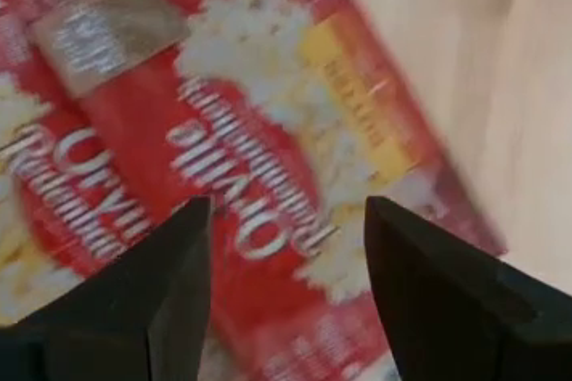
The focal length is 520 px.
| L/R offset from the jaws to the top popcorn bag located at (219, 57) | left: 0.020 m |
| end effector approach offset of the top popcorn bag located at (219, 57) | 0.073 m |
